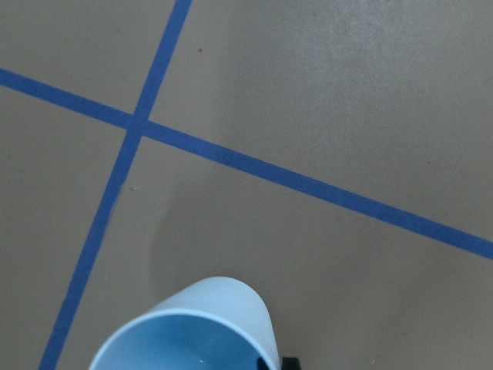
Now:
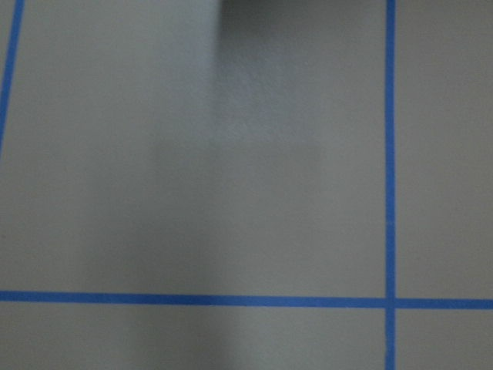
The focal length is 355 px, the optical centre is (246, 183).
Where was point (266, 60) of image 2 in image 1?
out of view
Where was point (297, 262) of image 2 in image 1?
out of view
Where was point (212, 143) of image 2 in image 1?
out of view
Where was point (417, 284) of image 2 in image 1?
out of view
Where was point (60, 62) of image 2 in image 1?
out of view
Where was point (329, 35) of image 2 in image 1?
out of view
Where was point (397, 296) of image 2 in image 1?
out of view
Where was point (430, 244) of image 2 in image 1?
out of view
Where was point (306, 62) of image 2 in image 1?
out of view
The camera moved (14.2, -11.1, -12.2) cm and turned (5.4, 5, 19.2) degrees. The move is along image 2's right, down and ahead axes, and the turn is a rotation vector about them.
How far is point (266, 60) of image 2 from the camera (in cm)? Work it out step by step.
In image 1: out of view, so can't triangulate
Depth by eye ~ 38.4 cm
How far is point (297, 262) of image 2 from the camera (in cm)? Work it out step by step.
In image 1: out of view, so can't triangulate
Depth by eye ~ 35.7 cm
